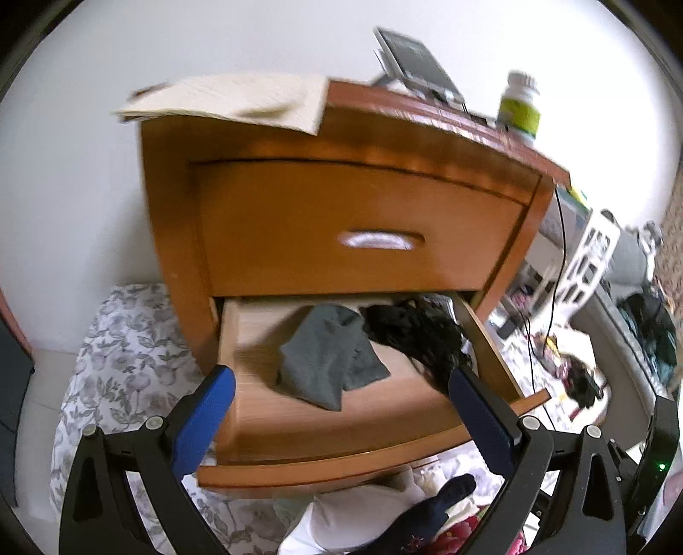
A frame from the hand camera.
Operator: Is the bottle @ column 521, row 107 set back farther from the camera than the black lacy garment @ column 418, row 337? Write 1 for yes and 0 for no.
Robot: 0
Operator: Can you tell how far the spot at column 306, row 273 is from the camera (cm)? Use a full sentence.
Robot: From where the picture was taken, the spot at column 306, row 273 is about 27 centimetres away.
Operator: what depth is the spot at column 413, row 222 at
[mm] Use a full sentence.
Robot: Seen from the camera, the spot at column 413, row 222 lies at a depth of 257 millimetres.
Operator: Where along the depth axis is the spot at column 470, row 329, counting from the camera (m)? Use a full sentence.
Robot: Relative to the camera, the spot at column 470, row 329 sits at a depth of 0.37 metres.
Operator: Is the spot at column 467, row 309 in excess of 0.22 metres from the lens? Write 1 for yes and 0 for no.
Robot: 1
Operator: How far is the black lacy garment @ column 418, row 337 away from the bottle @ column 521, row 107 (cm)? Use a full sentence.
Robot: The distance separating the black lacy garment @ column 418, row 337 and the bottle @ column 521, row 107 is roughly 35 centimetres.
